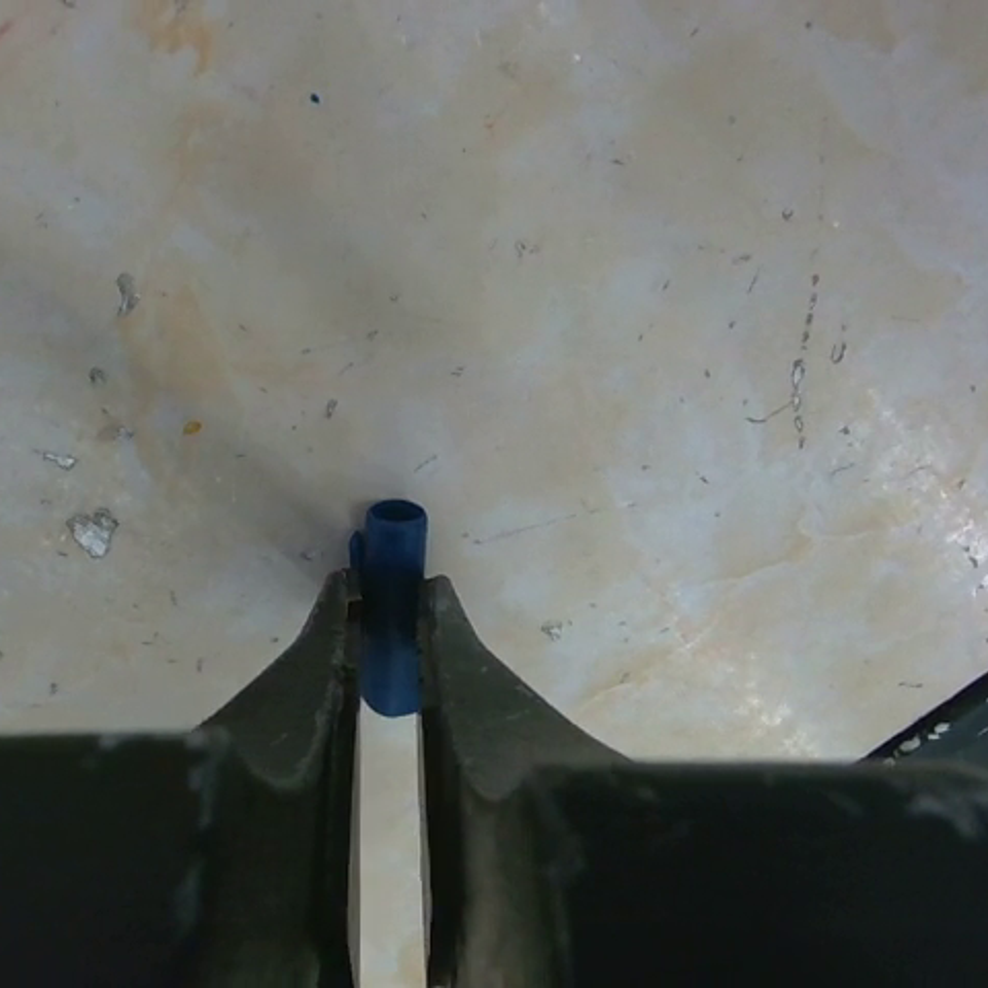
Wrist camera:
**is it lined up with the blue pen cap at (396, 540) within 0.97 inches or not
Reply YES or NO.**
YES

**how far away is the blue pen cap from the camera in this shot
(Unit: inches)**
5.5 inches

